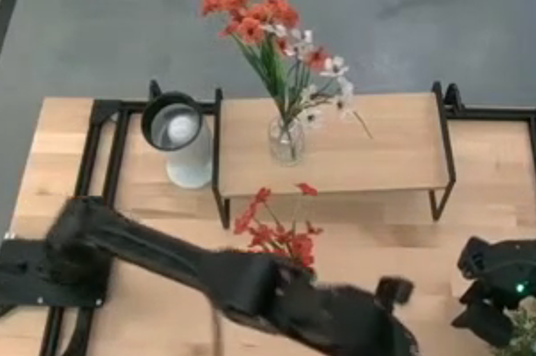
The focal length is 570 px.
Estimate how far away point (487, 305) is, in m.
0.780
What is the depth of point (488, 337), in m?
0.768
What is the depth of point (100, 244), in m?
0.626
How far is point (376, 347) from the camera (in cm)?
61.0
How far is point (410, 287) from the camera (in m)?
0.673
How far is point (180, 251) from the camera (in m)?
0.624
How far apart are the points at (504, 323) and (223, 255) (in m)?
0.409
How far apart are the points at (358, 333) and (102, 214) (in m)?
0.315
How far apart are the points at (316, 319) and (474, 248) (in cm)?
34.4
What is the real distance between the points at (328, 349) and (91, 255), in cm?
29.5
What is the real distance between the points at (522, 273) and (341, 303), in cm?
26.6
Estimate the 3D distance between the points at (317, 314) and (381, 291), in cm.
15.9
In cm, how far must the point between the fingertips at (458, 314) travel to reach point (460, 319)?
4.7
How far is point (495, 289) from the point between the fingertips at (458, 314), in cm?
10.6
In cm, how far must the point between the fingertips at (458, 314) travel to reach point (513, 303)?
10.8
